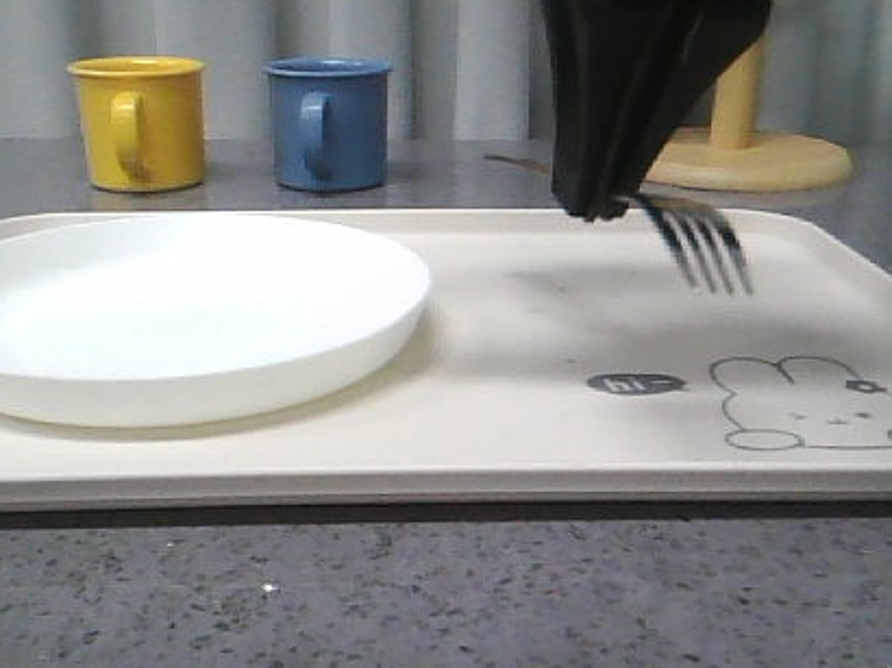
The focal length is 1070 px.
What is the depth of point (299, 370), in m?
0.313
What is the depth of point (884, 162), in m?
0.846
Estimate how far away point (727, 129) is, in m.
0.665
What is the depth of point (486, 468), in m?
0.265
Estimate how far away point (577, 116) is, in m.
0.306
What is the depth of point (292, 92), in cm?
59.6
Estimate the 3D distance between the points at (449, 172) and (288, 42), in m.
0.157
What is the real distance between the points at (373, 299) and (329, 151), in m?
0.204
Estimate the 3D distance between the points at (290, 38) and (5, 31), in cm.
20.4
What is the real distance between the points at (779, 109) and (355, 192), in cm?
35.0
